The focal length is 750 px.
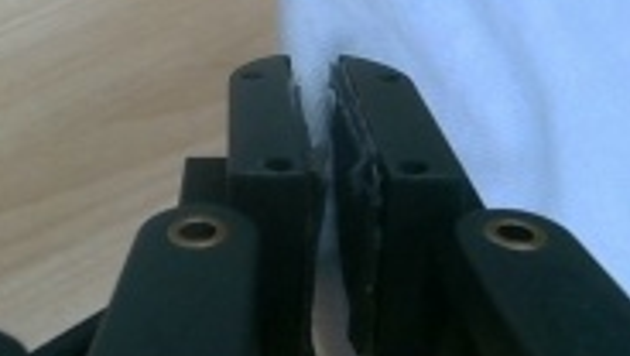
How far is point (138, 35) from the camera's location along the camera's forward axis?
207 millimetres

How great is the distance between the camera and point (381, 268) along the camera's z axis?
0.09m

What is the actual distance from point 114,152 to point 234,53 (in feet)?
0.15

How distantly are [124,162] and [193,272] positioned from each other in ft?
0.40

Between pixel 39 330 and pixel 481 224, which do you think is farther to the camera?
pixel 39 330

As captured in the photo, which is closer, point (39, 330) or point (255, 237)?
point (255, 237)

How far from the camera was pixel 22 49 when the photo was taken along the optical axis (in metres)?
0.20

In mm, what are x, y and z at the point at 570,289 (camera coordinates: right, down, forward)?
(23, 10, 70)

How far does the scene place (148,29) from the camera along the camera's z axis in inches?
8.22

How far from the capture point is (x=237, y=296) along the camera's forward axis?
69mm

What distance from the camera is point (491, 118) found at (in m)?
0.17

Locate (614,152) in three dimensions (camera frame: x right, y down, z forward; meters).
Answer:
(0.067, -0.006, 0.172)

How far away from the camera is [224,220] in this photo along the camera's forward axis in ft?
0.26

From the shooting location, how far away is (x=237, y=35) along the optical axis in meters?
0.21

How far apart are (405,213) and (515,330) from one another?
0.02 meters

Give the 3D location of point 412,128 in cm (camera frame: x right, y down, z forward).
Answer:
(1.2, -0.6, 9.5)

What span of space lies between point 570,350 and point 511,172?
103mm

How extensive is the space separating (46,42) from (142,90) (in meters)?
0.03

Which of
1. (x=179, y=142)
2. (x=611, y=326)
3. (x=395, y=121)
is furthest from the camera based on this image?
(x=179, y=142)

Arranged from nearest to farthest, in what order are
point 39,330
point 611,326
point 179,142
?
point 611,326, point 39,330, point 179,142

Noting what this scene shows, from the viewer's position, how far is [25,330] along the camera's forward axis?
0.16 metres

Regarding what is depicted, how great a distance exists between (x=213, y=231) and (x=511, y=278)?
1.21 inches

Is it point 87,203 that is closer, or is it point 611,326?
point 611,326
